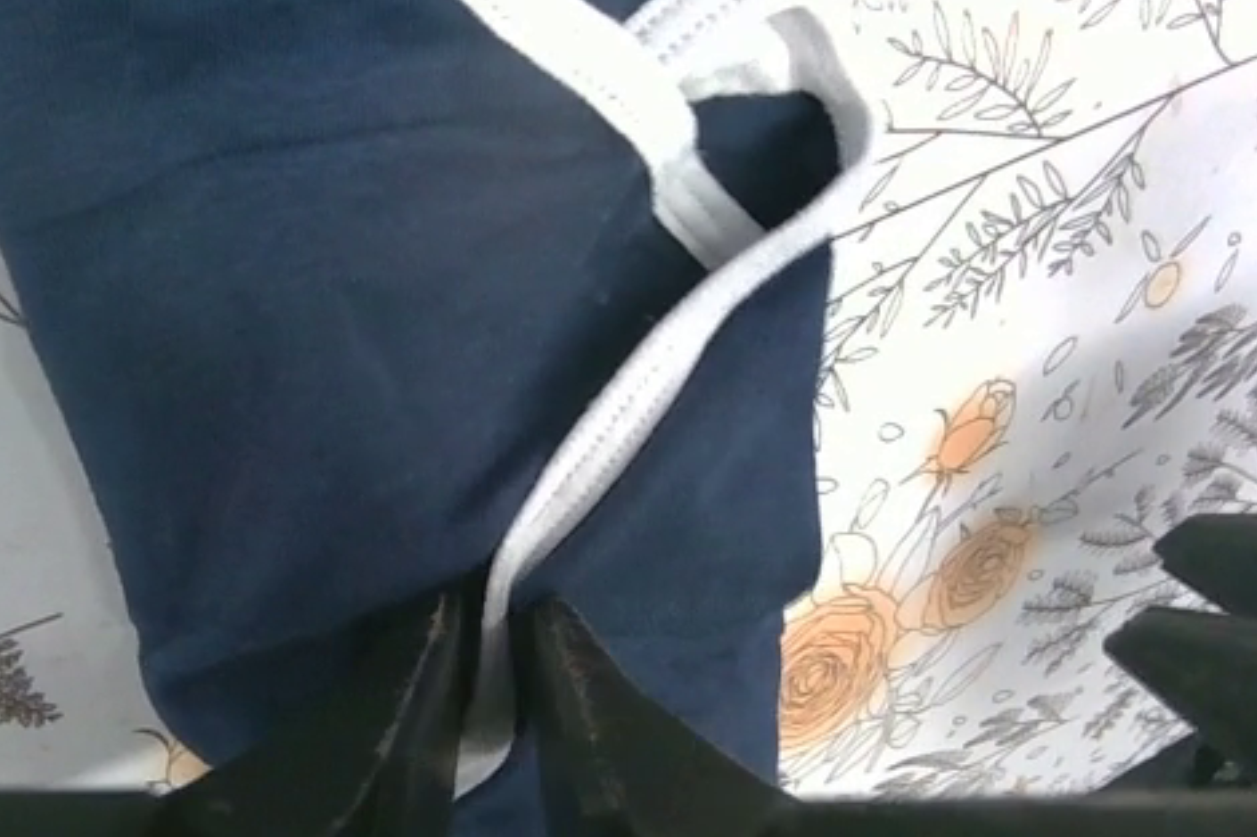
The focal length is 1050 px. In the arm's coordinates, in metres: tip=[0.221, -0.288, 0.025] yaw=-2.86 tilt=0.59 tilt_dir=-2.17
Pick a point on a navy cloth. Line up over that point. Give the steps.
Navy cloth: pixel (338, 258)
Where the gripper would land: (493, 620)
Offset right in the image ~ -0.020 m
Offset up in the image ~ 0.056 m
Image right, in the arm's axes = (cos(yaw), sin(yaw)) = (cos(-2.86), sin(-2.86)) = (-0.961, -0.278)
Image up, in the arm's axes = (-sin(yaw), cos(yaw)) = (0.278, -0.961)
Move = offset right * image right + offset up * image up = -0.020 * (-0.961, -0.278) + 0.056 * (0.278, -0.961) = (0.035, -0.048) m
Goal = tip + move = (0.221, -0.288) + (0.035, -0.048) = (0.256, -0.336) m
Length of the move = sqrt(0.035**2 + (-0.048)**2) = 0.059 m
Lined up before the move (within 0.02 m)? 0.059 >= 0.02, so no
